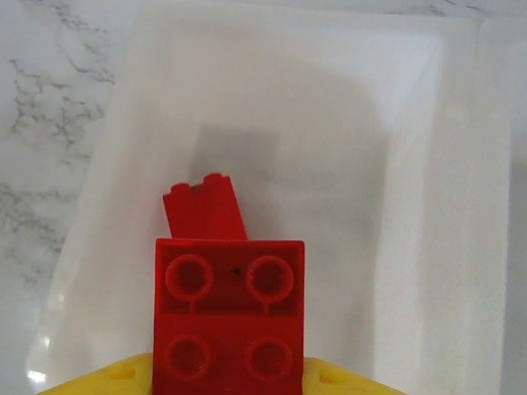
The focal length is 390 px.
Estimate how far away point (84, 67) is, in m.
0.243
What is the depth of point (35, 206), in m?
0.222
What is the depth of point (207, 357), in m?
0.077
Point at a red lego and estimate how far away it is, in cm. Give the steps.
Pixel: (230, 296)
Edge pixels: (154, 351), (303, 353)
Size in pixels = sqrt((303 - 154)^2 + (353 - 351)^2) = 149 px
Actual size: about 3.0 cm
Depth = focal length * actual size / size in pixels = 390 * 3.0 / 149 = 7.9 cm
